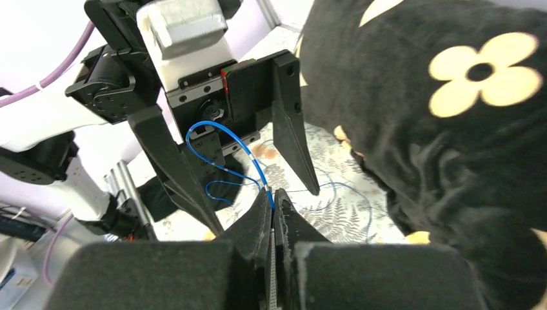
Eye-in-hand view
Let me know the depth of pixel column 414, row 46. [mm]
359
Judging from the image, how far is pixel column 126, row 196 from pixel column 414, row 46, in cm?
83.2
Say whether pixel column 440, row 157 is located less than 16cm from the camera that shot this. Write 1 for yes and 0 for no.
0
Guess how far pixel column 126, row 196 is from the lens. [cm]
83.4
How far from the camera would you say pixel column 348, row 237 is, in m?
0.501
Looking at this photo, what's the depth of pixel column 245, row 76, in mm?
221
